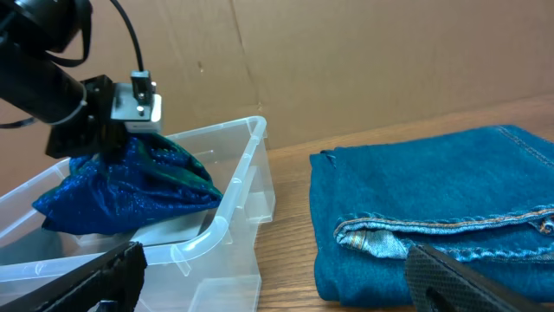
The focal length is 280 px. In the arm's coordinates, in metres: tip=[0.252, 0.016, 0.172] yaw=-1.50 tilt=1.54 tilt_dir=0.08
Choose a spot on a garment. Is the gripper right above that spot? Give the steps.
Garment: at (135, 187)
Where the gripper would land: below the picture
Error right in the picture ≈ -0.201 m
Error up in the picture ≈ 0.225 m
Picture right, in the arm's axes = (cos(yaw), sin(yaw)) = (cos(-1.50), sin(-1.50)) = (0.071, -0.997)
Picture up, in the arm's axes = (-sin(yaw), cos(yaw)) = (0.997, 0.071)
Move = error right * picture right + error up * picture up = -0.201 * (0.071, -0.997) + 0.225 * (0.997, 0.071) = (0.210, 0.216) m
Target = tip + move = (0.252, 0.016) + (0.210, 0.216) = (0.462, 0.232) m
Distance to move = sqrt(0.210^2 + 0.216^2) = 0.301 m
Lined up (within 0.02 m)? 0.301 >= 0.02, so no
